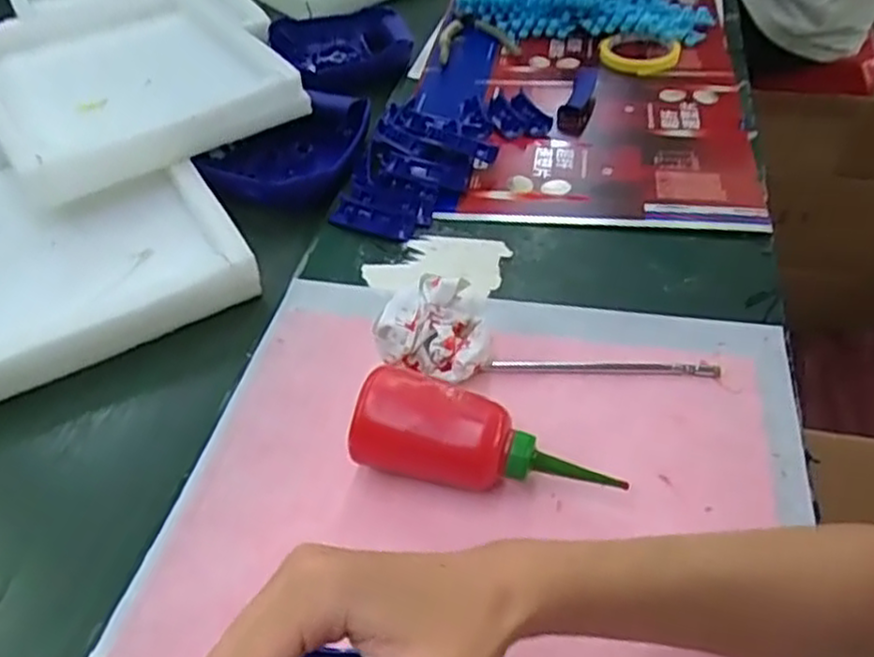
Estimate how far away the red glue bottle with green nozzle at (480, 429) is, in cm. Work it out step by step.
Edges: (354, 407), (628, 489)
Real size ≈ 18.2 cm
Apparent size = √((628 − 354)² + (489 − 407)²) = 286 px
Focal length ≈ 730 px
Distance from the camera = focal length × real size ÷ apparent size = 730 × 18.2 ÷ 286 = 46.5 cm
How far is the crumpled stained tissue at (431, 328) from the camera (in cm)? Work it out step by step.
Edges: (372, 331), (488, 331)
Real size ≈ 8.5 cm
Apparent size = 488 − 372 = 116 px
Distance from the camera = focal length × real size ÷ apparent size = 730 × 8.5 ÷ 116 = 53.5 cm
